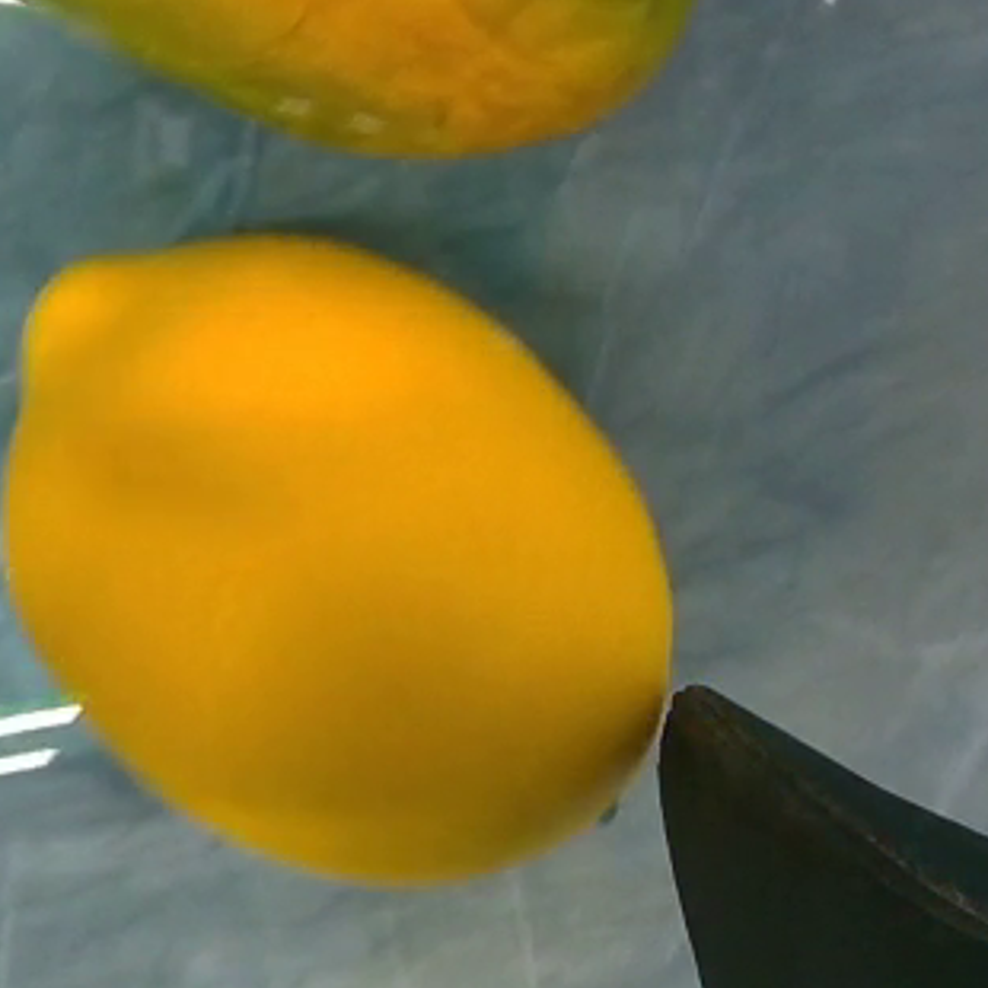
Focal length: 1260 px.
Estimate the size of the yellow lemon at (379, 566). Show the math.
Actual span ~ 7.8 cm
Edges: (3, 510), (671, 611)
Span in the image = sqrt((671 - 3)**2 + (611 - 510)**2) = 676 px
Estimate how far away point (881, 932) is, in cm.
8.7
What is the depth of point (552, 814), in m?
0.142
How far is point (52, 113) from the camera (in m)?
0.164
